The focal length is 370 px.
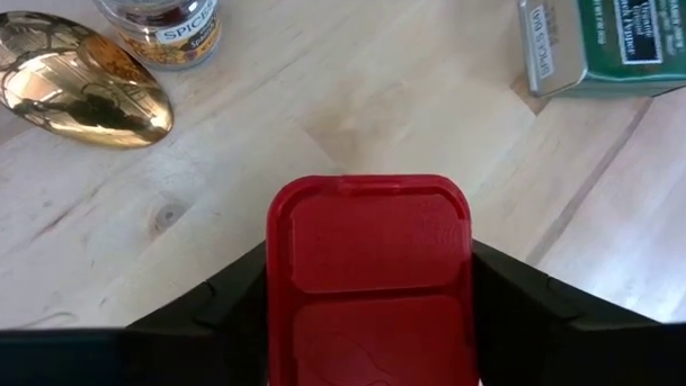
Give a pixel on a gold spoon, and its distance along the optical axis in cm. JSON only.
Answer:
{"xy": [77, 82], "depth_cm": 13.5}

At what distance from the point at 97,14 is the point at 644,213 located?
0.950 feet

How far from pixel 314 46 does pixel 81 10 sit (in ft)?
0.321

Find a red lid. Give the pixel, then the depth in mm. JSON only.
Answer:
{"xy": [367, 277], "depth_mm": 78}

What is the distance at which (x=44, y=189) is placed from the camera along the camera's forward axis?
0.461 feet

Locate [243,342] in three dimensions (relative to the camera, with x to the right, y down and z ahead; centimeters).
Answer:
(-1.8, 2.8, 6.8)

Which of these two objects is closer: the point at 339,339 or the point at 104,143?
the point at 339,339

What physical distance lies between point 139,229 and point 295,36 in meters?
0.108

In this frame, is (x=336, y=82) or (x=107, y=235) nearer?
(x=107, y=235)

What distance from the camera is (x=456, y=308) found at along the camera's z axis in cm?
8.1

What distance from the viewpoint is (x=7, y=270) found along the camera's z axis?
13.5cm

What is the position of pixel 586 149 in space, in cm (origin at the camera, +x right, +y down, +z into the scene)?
(13.3, -2.4, 20.0)

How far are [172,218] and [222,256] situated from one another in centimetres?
2.5

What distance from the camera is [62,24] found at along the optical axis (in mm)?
134

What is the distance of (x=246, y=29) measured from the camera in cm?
16.4

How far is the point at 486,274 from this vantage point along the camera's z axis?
0.281 ft

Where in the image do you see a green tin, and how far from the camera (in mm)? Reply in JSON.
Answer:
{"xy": [616, 42], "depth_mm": 172}

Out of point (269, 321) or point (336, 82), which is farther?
point (336, 82)

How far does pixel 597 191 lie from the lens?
0.199 meters

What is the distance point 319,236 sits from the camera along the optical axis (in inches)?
3.07
